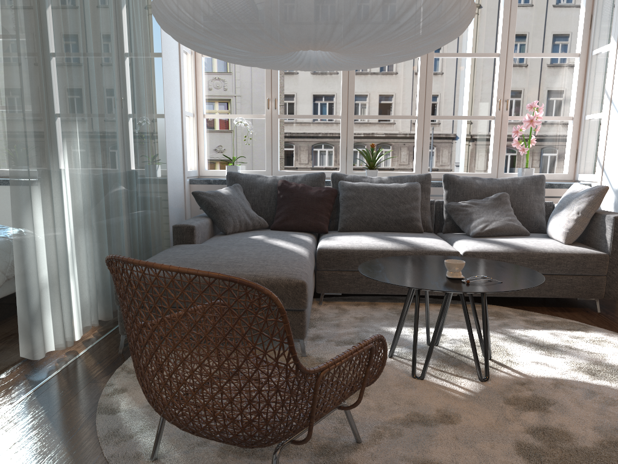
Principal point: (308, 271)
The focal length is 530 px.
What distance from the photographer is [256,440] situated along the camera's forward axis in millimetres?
1416

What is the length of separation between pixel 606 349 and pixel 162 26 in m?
2.75

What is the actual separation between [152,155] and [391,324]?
6.64 ft

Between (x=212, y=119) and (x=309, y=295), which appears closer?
(x=309, y=295)

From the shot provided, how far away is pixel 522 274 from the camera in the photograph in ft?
8.04

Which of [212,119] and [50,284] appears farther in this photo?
[212,119]

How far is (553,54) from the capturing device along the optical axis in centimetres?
466

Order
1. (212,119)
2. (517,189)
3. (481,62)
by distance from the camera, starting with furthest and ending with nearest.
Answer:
1. (212,119)
2. (481,62)
3. (517,189)

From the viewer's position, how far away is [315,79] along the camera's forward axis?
58464 mm

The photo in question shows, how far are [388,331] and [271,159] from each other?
8.05ft

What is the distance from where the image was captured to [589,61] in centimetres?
460

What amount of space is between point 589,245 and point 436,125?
5461 centimetres

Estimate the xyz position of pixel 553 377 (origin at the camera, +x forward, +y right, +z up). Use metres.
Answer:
(2.45, 1.12, -0.48)

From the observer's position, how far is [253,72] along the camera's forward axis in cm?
5899

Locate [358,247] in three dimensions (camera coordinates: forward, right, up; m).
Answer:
(3.58, 0.33, 0.17)

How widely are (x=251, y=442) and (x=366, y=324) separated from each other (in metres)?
1.88

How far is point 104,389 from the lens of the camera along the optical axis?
2286 mm

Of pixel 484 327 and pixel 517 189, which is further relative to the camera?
pixel 517 189

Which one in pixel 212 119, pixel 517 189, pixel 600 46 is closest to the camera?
pixel 517 189

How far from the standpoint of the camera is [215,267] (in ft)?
9.06

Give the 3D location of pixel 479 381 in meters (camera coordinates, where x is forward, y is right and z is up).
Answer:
(2.40, 0.77, -0.49)

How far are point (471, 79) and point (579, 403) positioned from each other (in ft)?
178

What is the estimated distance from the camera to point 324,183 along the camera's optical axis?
440 cm
